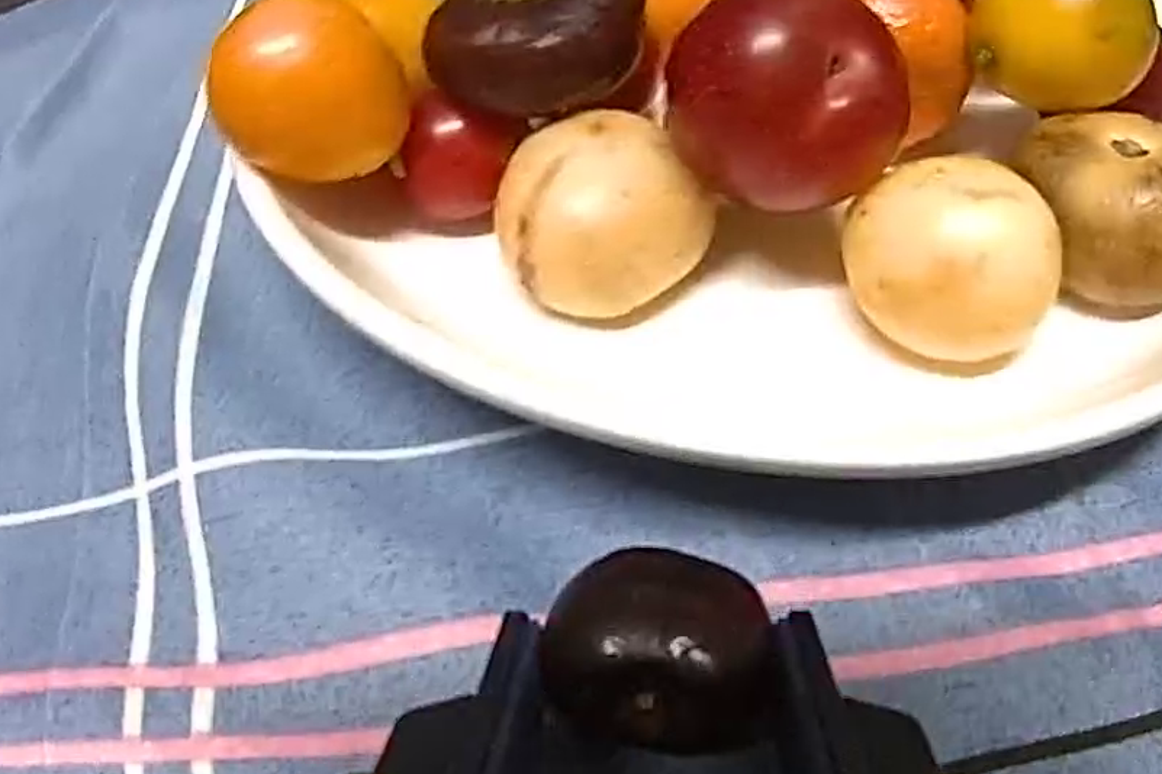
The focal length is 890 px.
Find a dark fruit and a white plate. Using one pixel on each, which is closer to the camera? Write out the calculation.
Dark fruit: pixel (656, 642), depth ≈ 11.2 cm
White plate: pixel (762, 368), depth ≈ 16.0 cm
Comparison: 11.2 < 16.0
Closer to the camera: dark fruit
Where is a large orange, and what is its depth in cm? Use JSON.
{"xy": [309, 100], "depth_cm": 13.9}
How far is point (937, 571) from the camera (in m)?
0.141
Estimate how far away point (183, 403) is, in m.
0.156
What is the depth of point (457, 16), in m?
0.150
